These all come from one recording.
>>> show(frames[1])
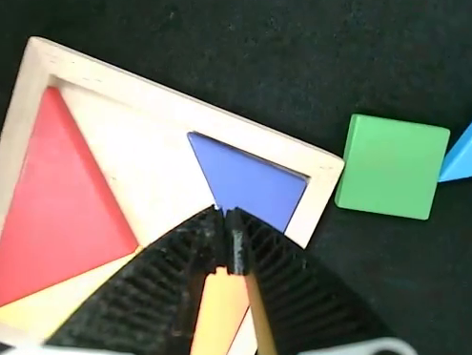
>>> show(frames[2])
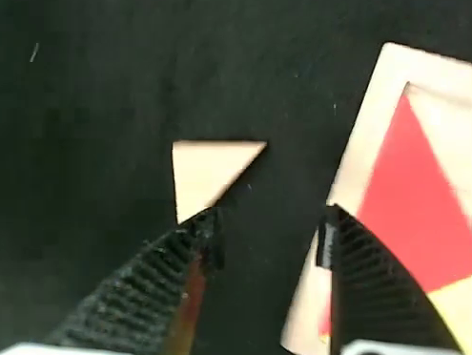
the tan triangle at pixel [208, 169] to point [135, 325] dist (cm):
9.1
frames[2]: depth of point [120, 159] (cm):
17.9
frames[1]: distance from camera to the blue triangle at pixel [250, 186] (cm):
16.8
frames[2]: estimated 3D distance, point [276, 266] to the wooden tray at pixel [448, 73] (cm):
9.6
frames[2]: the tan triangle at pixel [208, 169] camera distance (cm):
17.2
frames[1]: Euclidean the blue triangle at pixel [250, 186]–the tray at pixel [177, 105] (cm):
4.2
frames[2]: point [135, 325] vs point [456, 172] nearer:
point [135, 325]
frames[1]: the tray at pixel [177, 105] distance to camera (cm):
15.7
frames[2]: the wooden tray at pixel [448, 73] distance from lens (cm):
14.3
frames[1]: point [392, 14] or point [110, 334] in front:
point [110, 334]
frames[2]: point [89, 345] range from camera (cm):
8.3
